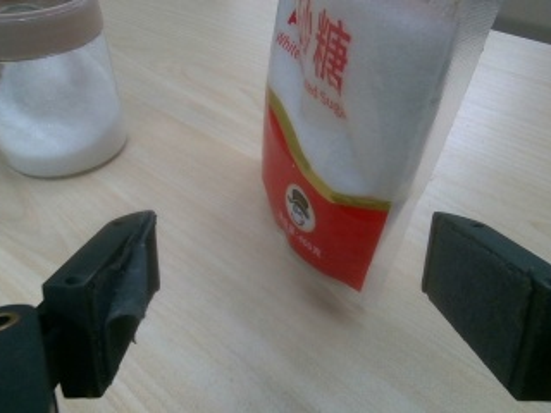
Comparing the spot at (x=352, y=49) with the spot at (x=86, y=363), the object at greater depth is the spot at (x=352, y=49).
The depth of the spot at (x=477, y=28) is nine centimetres.
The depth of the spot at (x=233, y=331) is seventeen centimetres.
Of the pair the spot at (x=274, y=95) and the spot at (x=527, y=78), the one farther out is the spot at (x=527, y=78).
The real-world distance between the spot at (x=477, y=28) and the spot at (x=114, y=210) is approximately nineteen centimetres.
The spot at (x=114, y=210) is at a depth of twenty-one centimetres.
